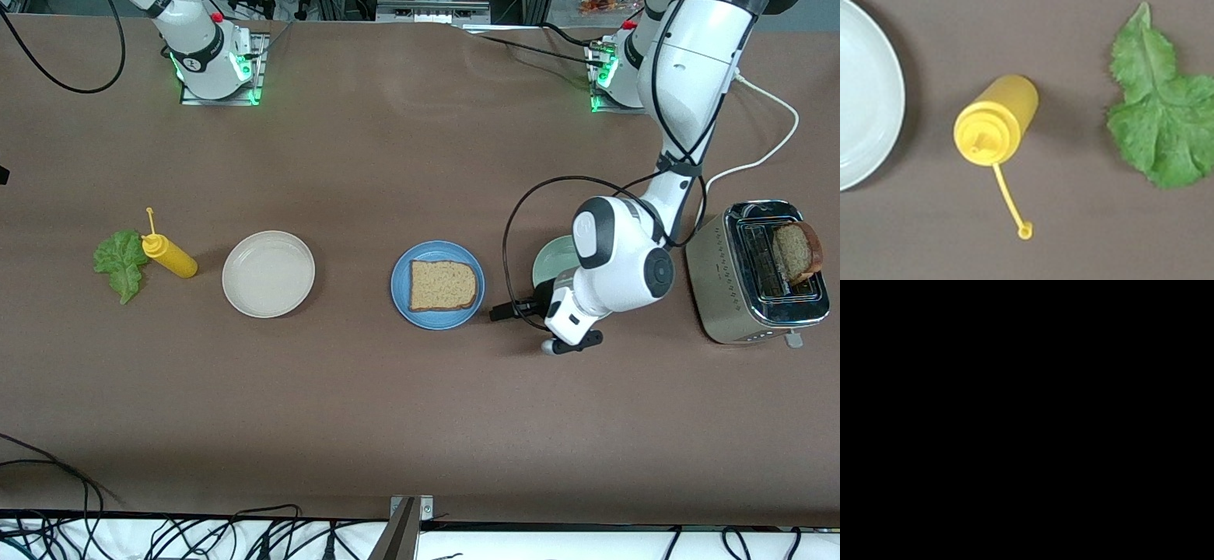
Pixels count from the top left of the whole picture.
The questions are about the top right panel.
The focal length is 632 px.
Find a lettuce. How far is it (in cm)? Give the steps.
Position in the image: (1174, 114)
Endpoints: (1116, 145), (1191, 75)
Span in the image = √((1191 − 1116)² + (145 − 75)²) = 103 px
Real span ≈ 9.3 cm
Distance = focal length × real span / span in the image = 632 × 9.3 / 103 = 57.1 cm
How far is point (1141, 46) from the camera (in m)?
0.57
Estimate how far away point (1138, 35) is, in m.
0.57
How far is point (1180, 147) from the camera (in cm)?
58.2
